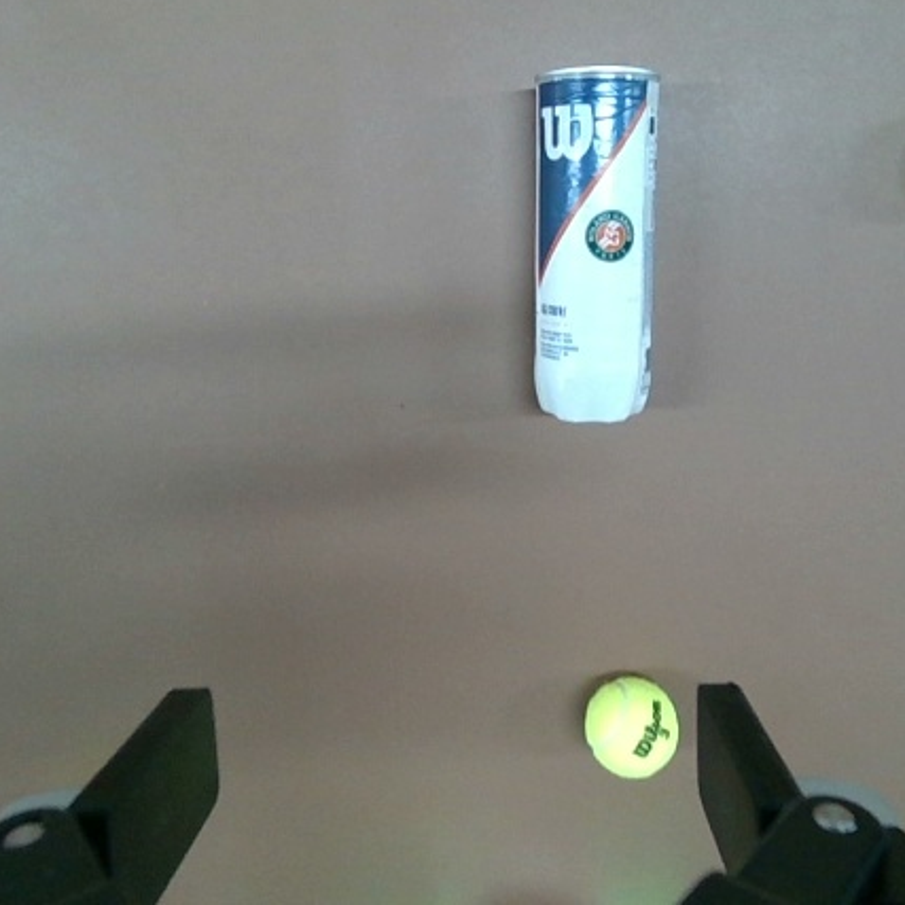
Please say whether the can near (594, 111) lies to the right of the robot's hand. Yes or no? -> yes
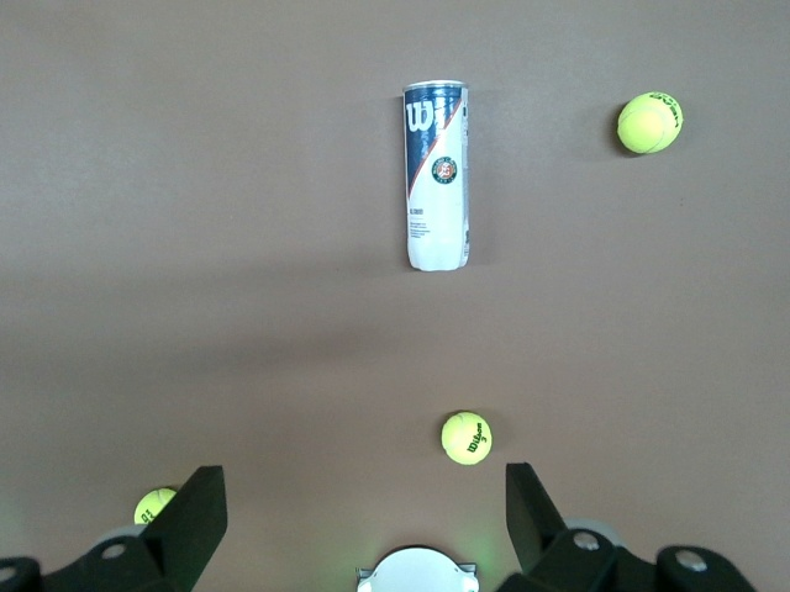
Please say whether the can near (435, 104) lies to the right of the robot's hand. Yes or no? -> yes
